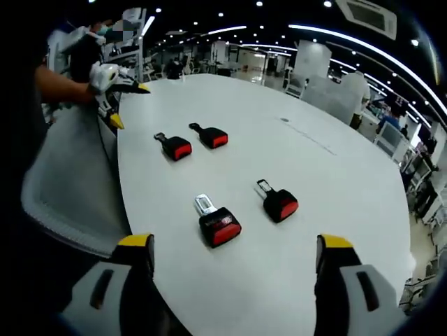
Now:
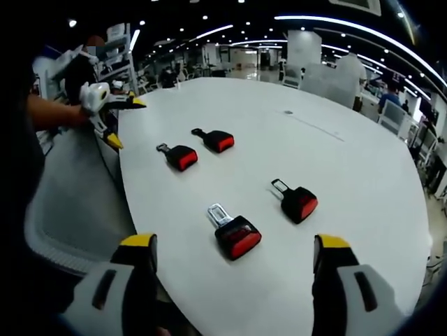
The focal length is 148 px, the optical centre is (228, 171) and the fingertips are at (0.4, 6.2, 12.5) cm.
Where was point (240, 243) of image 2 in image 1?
[221, 232]
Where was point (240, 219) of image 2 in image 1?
[223, 210]
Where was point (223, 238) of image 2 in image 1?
[206, 226]
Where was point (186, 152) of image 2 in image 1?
[182, 143]
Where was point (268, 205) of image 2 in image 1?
[251, 202]
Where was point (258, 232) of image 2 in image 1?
[238, 224]
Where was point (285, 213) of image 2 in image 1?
[266, 211]
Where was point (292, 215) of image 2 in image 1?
[272, 215]
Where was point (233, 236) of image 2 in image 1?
[216, 225]
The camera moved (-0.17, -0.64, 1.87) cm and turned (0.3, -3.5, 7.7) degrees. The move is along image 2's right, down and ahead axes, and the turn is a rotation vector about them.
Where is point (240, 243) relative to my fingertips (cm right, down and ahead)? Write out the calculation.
Match in image 1: (221, 232)
Lens distortion: too large to triangulate
Depth by eye ≈ 16.5 cm
Right of the camera ≈ 1.5 cm
Down from the camera ≈ 8.8 cm
Offset = (right, down, depth) − fingertips = (1.5, 8.8, 16.5) − (0.4, 6.2, 12.5) = (1.1, 2.6, 4.0) cm
Between the fingers? no
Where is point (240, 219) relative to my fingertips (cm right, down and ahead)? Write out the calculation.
Match in image 1: (223, 210)
Lens distortion: small
Without the rotation = (223, 210) rotated by (-0.3, 3.5, -7.7) degrees = (237, 211)
Shift in y = 211 − 219 = -8 px, too small to triangulate
Depth by eye ≈ 19.0 cm
Right of the camera ≈ 1.6 cm
Down from the camera ≈ 6.4 cm
Offset = (right, down, depth) − fingertips = (1.6, 6.4, 19.0) − (0.4, 6.2, 12.5) = (1.2, 0.2, 6.5) cm
Between the fingers? no
